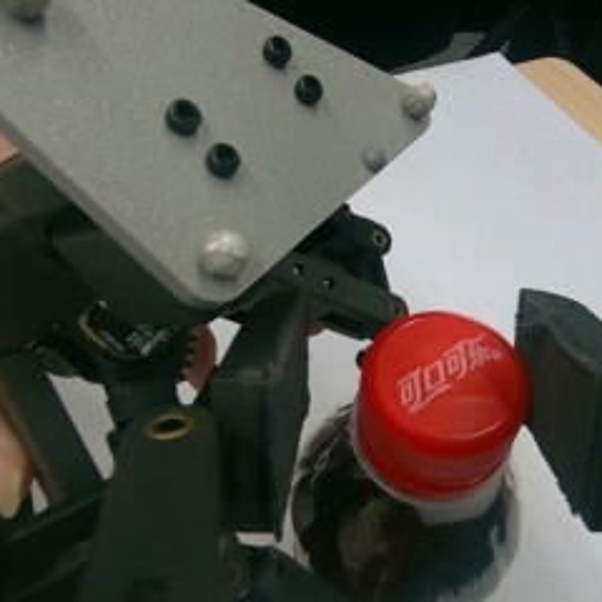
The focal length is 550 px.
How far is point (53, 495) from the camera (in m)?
0.084
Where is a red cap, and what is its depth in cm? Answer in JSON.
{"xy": [442, 402], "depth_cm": 9.0}
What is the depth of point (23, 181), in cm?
7.0
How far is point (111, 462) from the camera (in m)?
0.294
